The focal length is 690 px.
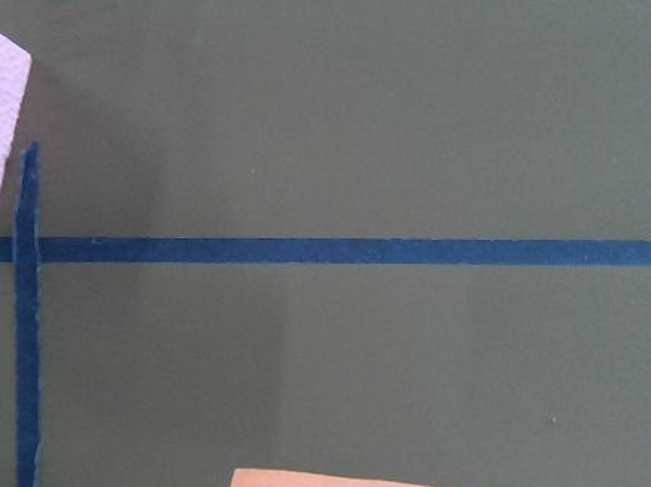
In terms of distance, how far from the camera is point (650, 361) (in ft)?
0.89

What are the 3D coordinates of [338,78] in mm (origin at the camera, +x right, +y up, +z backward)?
(5, 64, -269)

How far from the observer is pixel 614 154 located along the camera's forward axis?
0.27 m

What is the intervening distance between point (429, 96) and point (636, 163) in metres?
0.09

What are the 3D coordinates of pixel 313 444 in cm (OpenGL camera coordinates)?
(-0.5, -7.8, -26.6)

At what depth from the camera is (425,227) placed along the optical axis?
0.27 m

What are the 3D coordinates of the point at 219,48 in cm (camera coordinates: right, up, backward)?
(-4.1, 7.5, -26.8)

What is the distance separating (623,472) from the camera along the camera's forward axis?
27.0cm

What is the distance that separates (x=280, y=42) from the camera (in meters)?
0.27

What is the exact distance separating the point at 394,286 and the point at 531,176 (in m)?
0.07

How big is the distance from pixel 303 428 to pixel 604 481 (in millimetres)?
119

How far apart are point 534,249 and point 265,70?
0.12m

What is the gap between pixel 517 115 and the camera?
27.2 centimetres

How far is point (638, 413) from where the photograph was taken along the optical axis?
27.1 cm

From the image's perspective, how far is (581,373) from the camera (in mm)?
270

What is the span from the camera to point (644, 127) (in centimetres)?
27.3

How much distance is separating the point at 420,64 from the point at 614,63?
0.07 meters

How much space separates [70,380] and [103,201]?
0.07m
